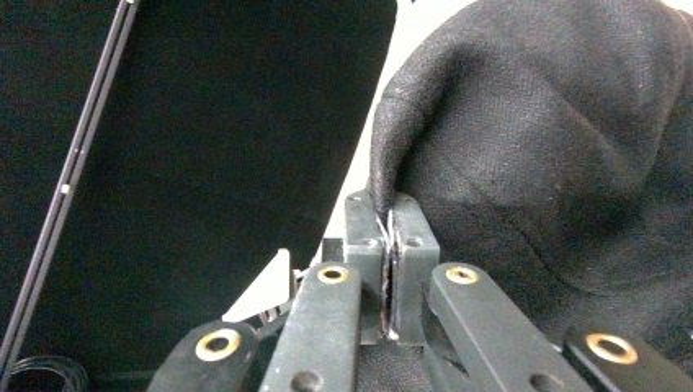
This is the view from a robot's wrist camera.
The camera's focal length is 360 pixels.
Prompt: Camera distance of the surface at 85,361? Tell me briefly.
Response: Its depth is about 1.087m.

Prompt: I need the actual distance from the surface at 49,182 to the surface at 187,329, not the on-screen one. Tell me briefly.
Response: Looks like 0.627m.

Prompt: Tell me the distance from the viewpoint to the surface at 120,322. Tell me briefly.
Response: About 1.100m.

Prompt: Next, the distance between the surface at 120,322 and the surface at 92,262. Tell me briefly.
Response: About 0.231m apart.

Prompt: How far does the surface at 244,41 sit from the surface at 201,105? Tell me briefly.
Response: Around 0.222m.

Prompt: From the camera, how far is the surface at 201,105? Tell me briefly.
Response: Depth: 1.015m.

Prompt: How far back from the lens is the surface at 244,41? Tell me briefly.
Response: Approximately 1.026m.

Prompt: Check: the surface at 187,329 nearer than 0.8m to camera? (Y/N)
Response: N

